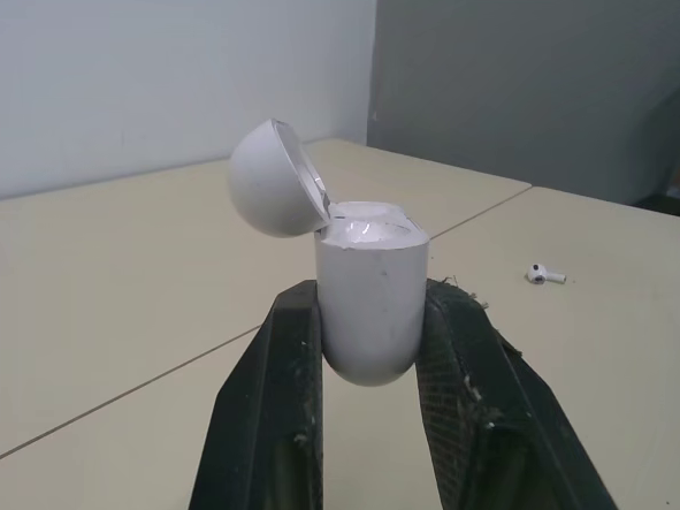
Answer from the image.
Prompt: Say whether the spot at pixel (252, 159) is located less than 110 mm from the camera that shot this. (Y/N)
Response: Y

Prompt: Say whether the spot at pixel (327, 256) is located less than 30 mm from the camera that shot this. (Y/N)
Response: N

Prompt: Say whether the spot at pixel (121, 130) is located less than 980 mm from the camera that shot this. (Y/N)
Response: Y

Prompt: Say whether the spot at pixel (542, 295) is located less than 600 mm from the camera that shot this. (Y/N)
Response: Y

Prompt: Say whether the spot at pixel (568, 454) is located less than 30 mm from the camera that shot this. (Y/N)
Response: N

